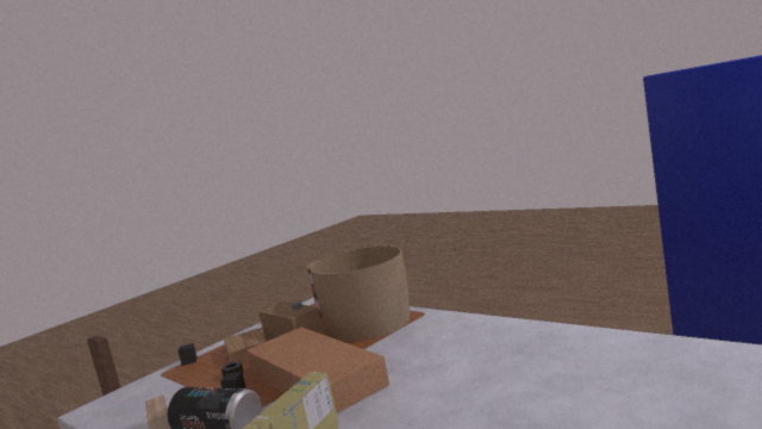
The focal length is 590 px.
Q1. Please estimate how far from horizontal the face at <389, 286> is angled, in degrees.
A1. 88

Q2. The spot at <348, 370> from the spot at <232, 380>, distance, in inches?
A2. 9

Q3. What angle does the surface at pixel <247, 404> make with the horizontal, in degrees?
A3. 90

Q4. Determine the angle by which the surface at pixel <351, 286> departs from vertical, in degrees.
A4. 1

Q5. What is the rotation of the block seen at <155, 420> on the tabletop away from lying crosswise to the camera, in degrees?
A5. 66

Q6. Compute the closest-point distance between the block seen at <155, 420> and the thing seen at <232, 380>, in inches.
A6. 3

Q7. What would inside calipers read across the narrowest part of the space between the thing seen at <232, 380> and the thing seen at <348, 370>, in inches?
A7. 1

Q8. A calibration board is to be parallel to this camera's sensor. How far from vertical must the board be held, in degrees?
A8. 9

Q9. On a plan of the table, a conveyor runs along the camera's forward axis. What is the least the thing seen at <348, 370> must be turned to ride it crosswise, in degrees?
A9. 53

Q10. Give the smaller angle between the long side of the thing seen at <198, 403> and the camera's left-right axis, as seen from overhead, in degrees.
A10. 25

